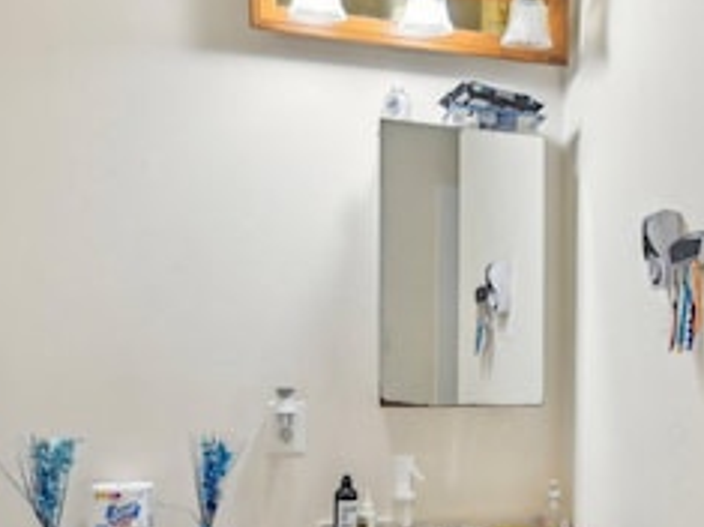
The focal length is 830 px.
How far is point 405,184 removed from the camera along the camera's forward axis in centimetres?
232

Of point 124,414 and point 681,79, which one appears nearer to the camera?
point 681,79

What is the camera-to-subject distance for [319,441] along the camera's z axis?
2.26 m

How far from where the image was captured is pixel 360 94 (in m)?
2.40

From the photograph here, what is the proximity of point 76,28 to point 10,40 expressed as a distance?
15cm

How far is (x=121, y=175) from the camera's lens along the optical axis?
2.30 meters

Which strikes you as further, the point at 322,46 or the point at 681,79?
the point at 322,46

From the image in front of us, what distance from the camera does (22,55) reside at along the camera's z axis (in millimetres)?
2306

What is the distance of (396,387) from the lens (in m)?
2.28

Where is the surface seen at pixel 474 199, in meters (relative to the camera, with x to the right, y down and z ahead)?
(0.35, -0.17, 2.33)

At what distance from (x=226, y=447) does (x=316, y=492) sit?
27 centimetres

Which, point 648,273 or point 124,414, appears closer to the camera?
point 648,273

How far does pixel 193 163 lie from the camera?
2327 millimetres

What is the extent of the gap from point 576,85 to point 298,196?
837mm

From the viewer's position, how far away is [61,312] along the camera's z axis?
2234 millimetres

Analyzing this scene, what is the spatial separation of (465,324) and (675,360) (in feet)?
2.42

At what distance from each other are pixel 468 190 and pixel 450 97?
251mm

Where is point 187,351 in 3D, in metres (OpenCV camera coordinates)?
(-0.40, 0.24, 2.26)

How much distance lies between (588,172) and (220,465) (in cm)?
124

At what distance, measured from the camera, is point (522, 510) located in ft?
7.49

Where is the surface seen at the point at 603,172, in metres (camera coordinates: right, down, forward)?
(0.66, -0.24, 2.12)
